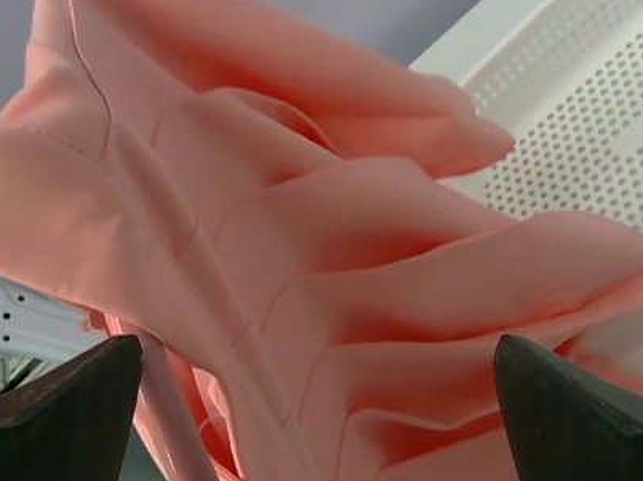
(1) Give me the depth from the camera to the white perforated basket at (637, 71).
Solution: roughly 566 millimeters
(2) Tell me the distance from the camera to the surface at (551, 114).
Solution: roughly 597 millimeters
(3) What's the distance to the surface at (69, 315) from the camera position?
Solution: roughly 516 millimeters
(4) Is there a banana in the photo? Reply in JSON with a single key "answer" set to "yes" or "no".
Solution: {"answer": "no"}
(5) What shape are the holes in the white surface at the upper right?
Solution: The holes look like small round dots.
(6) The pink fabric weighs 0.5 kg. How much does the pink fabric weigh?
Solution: The pink fabric weighs 0.5 kg.
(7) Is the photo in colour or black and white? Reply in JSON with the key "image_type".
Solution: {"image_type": "colour"}
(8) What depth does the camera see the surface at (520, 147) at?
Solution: roughly 608 millimeters
